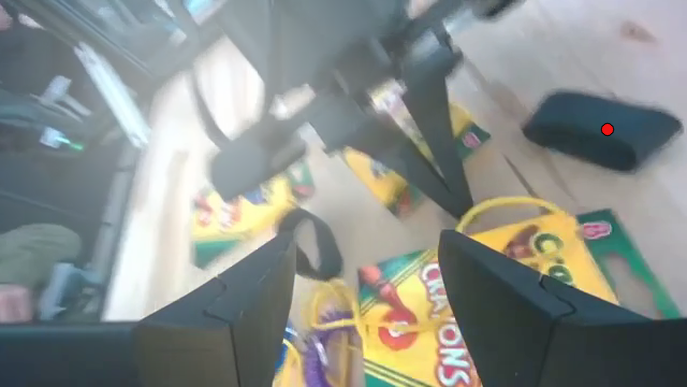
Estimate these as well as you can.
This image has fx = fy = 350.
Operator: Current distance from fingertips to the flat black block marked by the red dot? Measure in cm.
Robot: I estimate 11.3 cm.
